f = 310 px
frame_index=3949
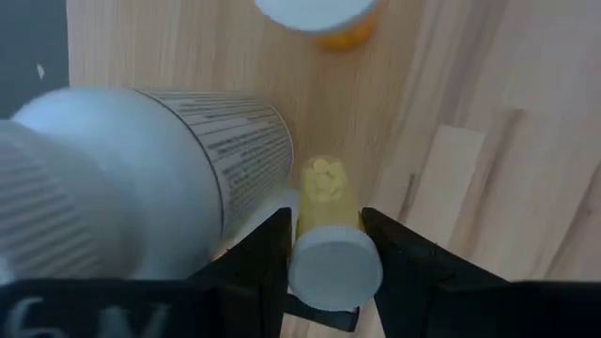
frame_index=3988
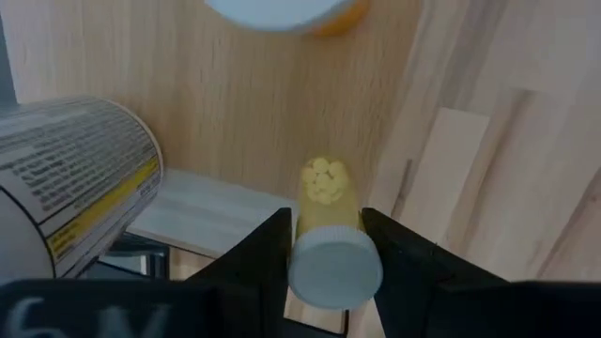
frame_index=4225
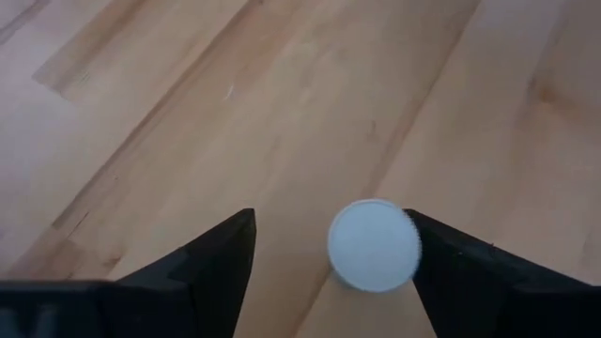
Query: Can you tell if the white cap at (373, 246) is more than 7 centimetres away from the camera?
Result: yes
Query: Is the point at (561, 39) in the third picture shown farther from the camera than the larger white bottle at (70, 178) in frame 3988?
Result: yes
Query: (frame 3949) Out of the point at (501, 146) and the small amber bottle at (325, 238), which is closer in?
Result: the small amber bottle at (325, 238)
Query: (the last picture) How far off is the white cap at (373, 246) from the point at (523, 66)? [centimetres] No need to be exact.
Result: around 17 centimetres
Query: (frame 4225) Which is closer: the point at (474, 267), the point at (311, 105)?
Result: the point at (474, 267)
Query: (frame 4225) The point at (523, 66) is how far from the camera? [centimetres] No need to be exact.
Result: around 19 centimetres
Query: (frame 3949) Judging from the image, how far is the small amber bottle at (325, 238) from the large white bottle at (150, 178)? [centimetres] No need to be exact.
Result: around 4 centimetres
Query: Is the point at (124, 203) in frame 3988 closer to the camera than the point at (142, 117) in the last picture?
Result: yes
